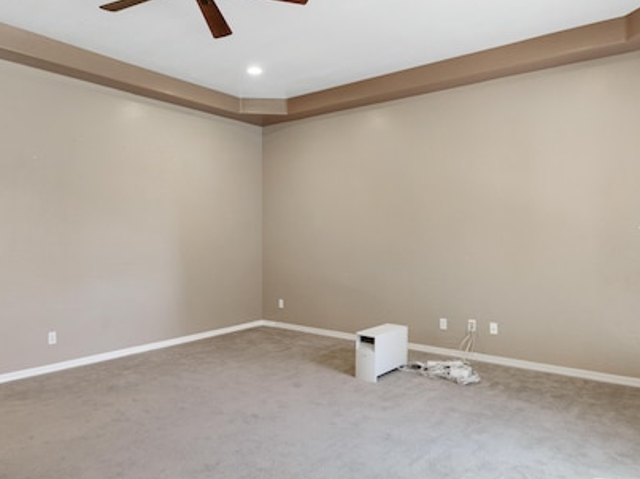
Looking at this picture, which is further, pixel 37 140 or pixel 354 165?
pixel 354 165

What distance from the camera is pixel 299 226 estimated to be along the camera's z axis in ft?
20.9

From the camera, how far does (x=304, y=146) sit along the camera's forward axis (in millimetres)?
6316

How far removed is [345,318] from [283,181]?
6.75ft

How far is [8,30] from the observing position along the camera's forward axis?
3719 millimetres

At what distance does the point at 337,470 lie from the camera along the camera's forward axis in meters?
2.64

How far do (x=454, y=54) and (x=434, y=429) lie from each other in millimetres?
3492

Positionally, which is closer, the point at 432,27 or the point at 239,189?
the point at 432,27

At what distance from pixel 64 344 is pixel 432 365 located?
3571 mm

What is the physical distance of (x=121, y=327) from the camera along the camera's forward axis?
4.94 m

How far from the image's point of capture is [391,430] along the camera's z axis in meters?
3.19

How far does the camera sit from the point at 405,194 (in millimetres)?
5469

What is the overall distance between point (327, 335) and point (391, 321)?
93cm

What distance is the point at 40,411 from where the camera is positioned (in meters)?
3.36

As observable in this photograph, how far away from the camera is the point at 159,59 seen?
4.63 meters

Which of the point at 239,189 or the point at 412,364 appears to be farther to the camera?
the point at 239,189

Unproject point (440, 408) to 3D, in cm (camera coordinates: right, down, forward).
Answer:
(89, 126, 361)

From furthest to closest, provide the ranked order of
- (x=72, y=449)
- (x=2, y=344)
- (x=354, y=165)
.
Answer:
(x=354, y=165)
(x=2, y=344)
(x=72, y=449)

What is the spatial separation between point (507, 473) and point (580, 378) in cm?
216

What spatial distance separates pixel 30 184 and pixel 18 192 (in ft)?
0.45

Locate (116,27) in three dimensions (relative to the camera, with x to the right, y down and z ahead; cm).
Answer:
(-174, -181, 385)

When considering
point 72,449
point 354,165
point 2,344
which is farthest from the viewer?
point 354,165

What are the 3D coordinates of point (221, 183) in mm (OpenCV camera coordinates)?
(-1320, -753, 6138)
